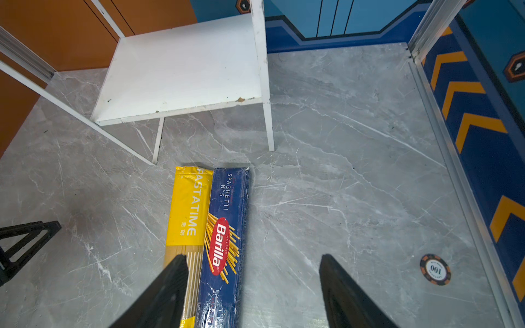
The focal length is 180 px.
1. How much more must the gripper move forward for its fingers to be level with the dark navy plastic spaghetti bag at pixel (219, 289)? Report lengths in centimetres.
10.9cm
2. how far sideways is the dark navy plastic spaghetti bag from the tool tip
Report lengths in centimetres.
left 5.4cm
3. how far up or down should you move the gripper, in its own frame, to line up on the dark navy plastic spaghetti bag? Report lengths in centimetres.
down 21.1cm
